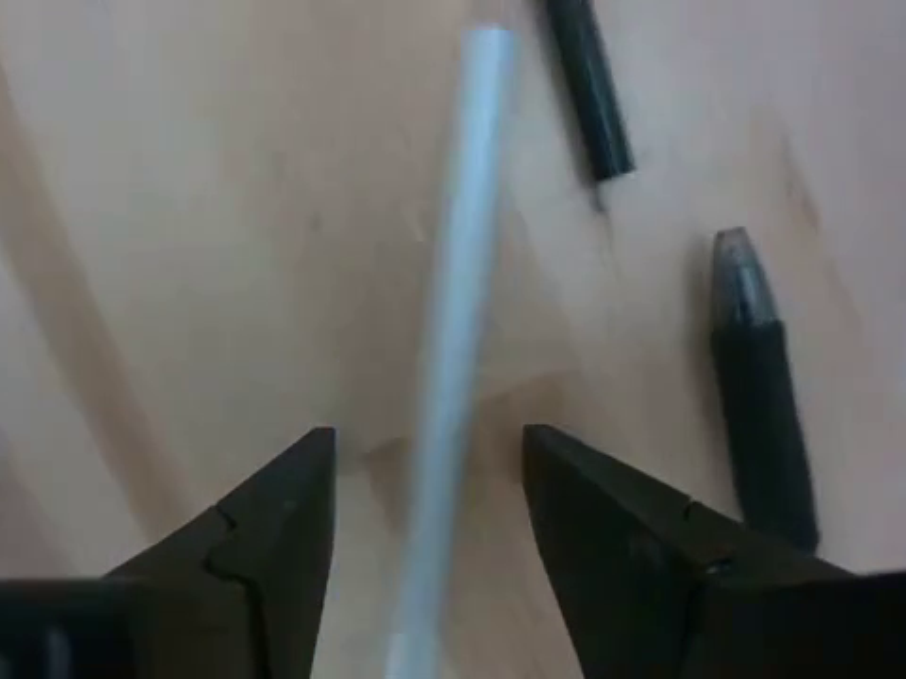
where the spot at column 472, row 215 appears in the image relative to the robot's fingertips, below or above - Above
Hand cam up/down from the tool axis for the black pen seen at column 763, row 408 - Up
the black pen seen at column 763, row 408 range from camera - 10 cm
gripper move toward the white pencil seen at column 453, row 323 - Right 0 cm / up 2 cm / forward 1 cm
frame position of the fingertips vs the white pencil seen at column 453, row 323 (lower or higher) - Lower
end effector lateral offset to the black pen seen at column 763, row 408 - Right 5 cm
